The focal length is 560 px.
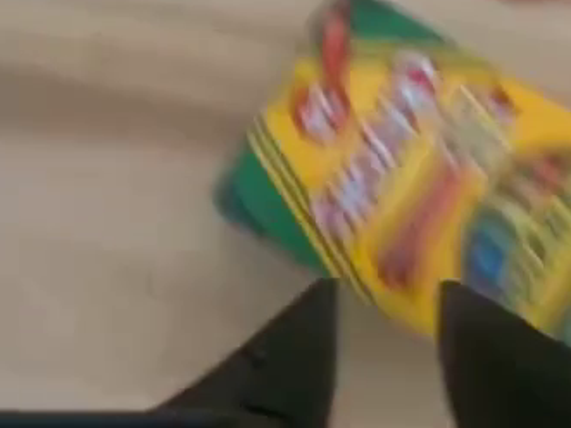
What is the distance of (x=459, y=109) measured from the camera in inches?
5.75

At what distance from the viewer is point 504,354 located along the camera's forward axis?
0.071m

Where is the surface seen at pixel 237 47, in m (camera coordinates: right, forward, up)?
(-0.015, 0.178, 0.052)

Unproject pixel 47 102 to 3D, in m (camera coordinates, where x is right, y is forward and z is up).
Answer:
(-0.073, 0.180, 0.034)

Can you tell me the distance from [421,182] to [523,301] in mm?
43

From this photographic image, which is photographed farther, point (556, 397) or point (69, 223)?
point (69, 223)

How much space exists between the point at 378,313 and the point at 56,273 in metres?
0.099

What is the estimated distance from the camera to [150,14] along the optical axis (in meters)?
0.179

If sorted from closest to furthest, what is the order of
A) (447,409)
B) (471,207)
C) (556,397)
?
1. (556,397)
2. (471,207)
3. (447,409)

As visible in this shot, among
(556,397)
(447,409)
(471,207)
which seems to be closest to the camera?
(556,397)

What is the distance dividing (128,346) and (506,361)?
0.132 meters

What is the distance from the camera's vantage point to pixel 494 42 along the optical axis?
0.174 metres

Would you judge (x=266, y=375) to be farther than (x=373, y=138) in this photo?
No

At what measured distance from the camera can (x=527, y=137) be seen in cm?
14.5

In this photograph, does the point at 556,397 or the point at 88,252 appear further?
the point at 88,252

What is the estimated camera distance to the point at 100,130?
179 mm

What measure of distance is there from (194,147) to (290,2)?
2.18 inches

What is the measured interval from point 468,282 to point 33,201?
0.131m

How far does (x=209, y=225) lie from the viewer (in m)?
0.176

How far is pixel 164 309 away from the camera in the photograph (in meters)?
0.176

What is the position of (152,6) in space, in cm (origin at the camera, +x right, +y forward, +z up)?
(-4.1, 17.9, 6.5)

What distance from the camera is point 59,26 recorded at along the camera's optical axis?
0.180 m

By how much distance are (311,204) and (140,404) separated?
8.3cm
